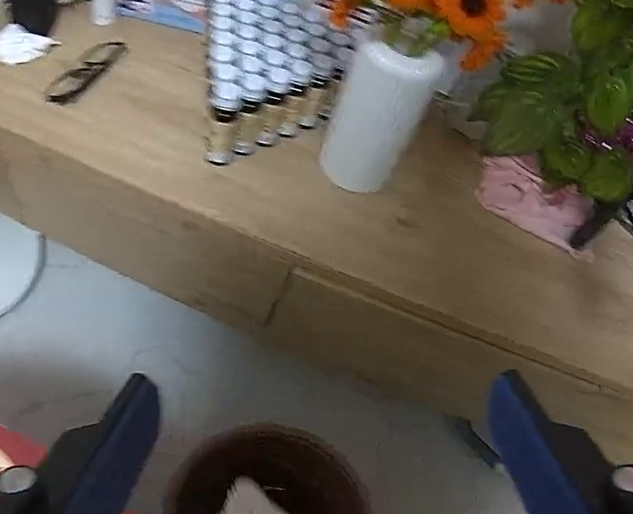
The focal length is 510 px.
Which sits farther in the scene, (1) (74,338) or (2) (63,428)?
(1) (74,338)

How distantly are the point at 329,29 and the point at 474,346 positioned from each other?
1.491ft

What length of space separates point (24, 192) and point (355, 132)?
489 millimetres

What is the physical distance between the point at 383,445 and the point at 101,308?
60.2 cm

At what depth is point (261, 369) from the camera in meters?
0.945

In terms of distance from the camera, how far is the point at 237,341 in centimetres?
96.4

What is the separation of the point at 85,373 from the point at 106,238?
0.324 meters

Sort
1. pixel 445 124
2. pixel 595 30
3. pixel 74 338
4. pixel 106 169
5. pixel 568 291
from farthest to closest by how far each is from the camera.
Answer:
1. pixel 74 338
2. pixel 445 124
3. pixel 568 291
4. pixel 106 169
5. pixel 595 30

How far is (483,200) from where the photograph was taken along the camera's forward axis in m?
0.678

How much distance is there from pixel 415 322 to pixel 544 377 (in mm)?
195

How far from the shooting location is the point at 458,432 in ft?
3.166

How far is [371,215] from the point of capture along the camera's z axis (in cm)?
61.6

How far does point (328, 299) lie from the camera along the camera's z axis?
60.0 cm

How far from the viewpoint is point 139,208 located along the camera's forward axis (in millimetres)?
589

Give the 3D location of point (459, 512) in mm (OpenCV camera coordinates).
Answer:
(276, 500, 872)

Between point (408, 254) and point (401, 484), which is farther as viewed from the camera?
point (401, 484)

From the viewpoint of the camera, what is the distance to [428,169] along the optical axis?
2.258 ft

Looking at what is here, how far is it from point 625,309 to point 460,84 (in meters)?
0.429

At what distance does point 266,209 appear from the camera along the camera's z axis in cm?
58.3

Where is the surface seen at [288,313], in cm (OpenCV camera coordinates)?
(-3.6, 7.3, 65.7)

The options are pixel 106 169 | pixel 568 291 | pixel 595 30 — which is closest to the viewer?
pixel 595 30

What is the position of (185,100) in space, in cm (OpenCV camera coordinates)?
(-17.8, -21.1, 64.7)

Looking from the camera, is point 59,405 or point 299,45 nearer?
point 299,45
